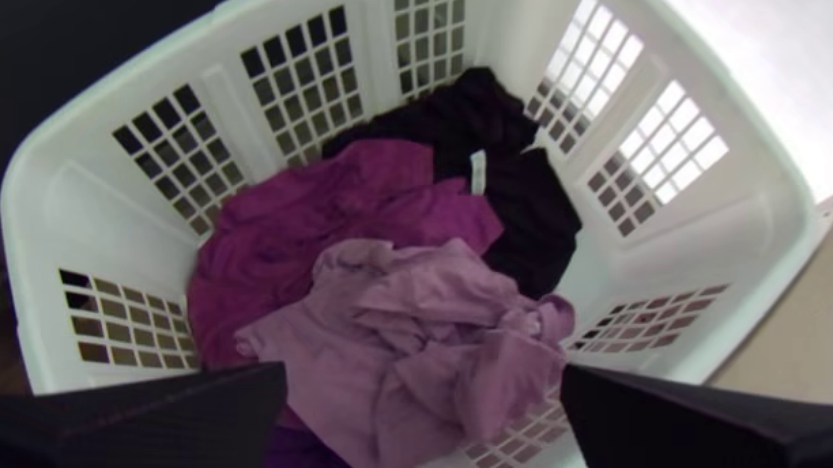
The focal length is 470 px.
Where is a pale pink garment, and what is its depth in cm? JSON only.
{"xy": [415, 346], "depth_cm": 40.0}
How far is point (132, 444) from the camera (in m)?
0.05
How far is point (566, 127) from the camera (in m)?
0.51
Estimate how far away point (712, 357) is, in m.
0.24
